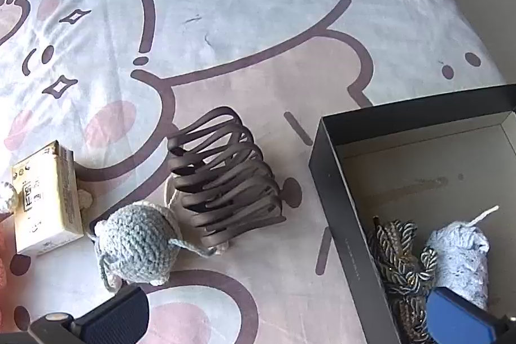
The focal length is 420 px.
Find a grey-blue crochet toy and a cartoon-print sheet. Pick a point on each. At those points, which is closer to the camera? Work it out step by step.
Grey-blue crochet toy: pixel (139, 240), depth: about 24.6 cm
Cartoon-print sheet: pixel (232, 7), depth: about 40.1 cm
Comparison: 24.6 < 40.1
Closer: grey-blue crochet toy
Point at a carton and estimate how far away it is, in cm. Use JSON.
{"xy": [45, 201], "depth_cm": 27.1}
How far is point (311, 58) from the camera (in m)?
0.377
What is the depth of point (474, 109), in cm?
32.0
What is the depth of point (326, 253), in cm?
30.5
